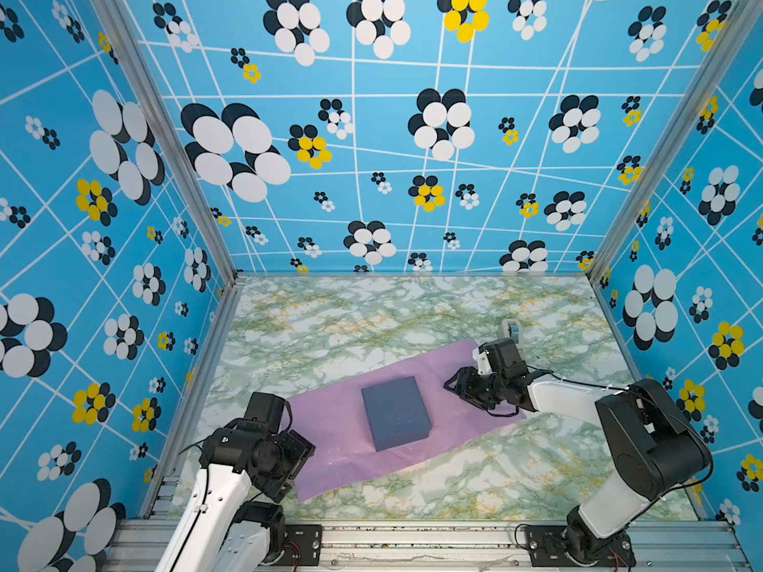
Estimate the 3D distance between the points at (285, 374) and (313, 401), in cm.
10.7
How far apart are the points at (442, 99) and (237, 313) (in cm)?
80.2
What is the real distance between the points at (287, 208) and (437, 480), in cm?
81.1
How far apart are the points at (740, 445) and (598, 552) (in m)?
0.368
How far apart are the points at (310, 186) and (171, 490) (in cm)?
80.1
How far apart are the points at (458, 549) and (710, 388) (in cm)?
64.2
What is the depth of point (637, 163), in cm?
97.0
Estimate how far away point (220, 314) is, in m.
1.180
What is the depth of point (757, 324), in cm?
71.5
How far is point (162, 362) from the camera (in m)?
0.914
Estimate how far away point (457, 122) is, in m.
0.904
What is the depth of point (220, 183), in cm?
102.1
